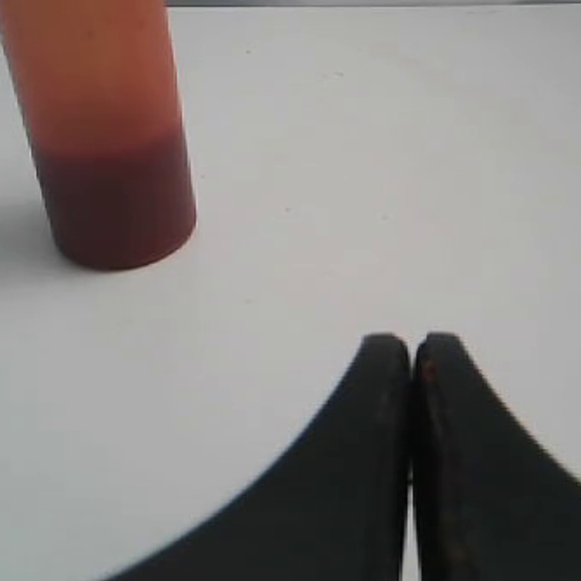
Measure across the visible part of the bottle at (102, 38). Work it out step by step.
True span ≈ 6.9 cm
Edges: (7, 64), (167, 21)
Span in the image = √((167 − 7)² + (64 − 21)²) = 166 px
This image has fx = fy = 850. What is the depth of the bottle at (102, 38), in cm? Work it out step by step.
Depth = focal length × true span ÷ span in the image = 850 × 6.9 ÷ 166 = 35.3 cm
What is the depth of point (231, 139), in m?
0.521
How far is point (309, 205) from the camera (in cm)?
46.2
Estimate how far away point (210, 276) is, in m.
0.410
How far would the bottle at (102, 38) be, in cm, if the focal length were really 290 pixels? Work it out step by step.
Depth = focal length × true span ÷ span in the image = 290 × 6.9 ÷ 166 = 12.1 cm
